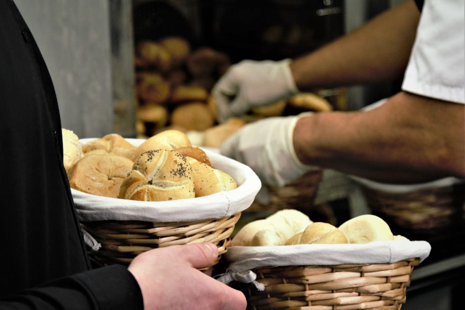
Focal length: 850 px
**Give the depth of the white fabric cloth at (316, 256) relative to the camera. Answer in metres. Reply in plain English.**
Looking through the camera, the white fabric cloth at (316, 256) is about 1.138 m away.

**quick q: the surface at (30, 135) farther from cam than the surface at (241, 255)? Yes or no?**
no

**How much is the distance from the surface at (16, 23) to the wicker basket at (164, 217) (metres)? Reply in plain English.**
The distance of the surface at (16, 23) from the wicker basket at (164, 217) is about 0.304 m.

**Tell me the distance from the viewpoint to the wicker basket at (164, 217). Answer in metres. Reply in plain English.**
The camera is separated from the wicker basket at (164, 217) by 1.084 m.

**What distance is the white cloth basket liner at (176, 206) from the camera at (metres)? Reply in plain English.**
The white cloth basket liner at (176, 206) is at a depth of 1.081 m.

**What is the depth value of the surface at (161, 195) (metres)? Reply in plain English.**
The distance from the camera to the surface at (161, 195) comes out to 1.120 m.

